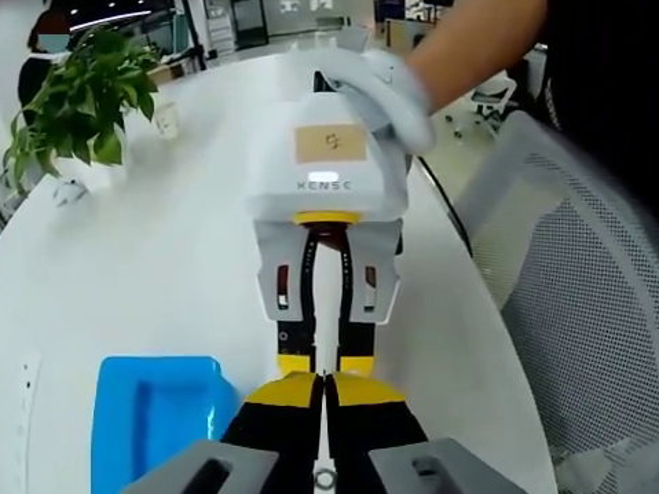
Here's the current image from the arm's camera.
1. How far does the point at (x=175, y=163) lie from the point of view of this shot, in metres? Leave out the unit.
0.522
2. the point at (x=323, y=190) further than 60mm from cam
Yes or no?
Yes.
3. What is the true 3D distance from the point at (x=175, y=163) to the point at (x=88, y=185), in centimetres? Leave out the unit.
23.5
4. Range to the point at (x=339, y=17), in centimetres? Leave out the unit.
421.9
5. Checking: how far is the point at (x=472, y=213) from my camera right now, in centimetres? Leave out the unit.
33.1
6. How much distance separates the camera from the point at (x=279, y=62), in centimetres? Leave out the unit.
113.8
